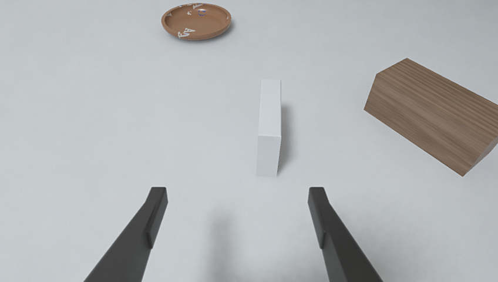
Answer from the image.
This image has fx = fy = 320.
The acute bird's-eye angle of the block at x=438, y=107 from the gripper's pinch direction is 54°.
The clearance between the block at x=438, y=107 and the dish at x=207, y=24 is 7.6 inches.
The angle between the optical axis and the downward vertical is 43°.
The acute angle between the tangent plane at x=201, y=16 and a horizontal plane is 1°.
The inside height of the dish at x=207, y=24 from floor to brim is 0.4 inches.
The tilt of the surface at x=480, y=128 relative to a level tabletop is 0°.
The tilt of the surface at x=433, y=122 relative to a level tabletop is 90°.
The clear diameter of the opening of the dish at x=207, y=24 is 3.1 inches.
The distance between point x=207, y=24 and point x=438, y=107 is 11.4 inches.
